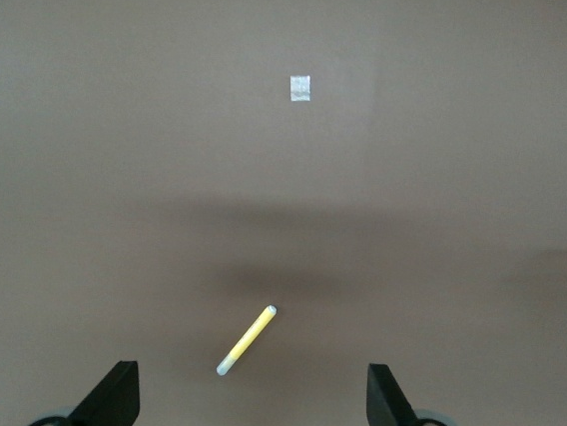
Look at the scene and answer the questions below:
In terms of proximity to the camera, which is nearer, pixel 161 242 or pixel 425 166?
pixel 425 166

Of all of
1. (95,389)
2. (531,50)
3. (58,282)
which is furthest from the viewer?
(58,282)

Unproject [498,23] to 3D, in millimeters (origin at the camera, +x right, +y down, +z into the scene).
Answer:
(254, -223, 463)

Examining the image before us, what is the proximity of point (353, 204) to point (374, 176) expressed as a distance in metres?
0.045

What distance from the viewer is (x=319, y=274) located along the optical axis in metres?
0.530

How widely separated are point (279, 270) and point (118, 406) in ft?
1.334

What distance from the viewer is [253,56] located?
482 mm

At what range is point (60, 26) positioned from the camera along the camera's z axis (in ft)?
1.593

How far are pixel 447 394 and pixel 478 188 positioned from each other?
0.990 ft

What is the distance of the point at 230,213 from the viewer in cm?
52.0

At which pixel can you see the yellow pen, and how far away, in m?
(247, 339), 0.544 m

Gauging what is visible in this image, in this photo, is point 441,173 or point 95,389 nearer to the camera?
point 95,389

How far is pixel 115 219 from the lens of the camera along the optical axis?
52.9 cm

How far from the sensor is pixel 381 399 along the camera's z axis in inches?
4.90

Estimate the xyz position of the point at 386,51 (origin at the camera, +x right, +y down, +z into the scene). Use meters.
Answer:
(0.125, -0.195, 0.474)

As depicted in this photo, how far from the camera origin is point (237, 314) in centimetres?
54.7

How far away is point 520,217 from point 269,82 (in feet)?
1.206

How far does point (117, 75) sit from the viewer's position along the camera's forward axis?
49.4 centimetres
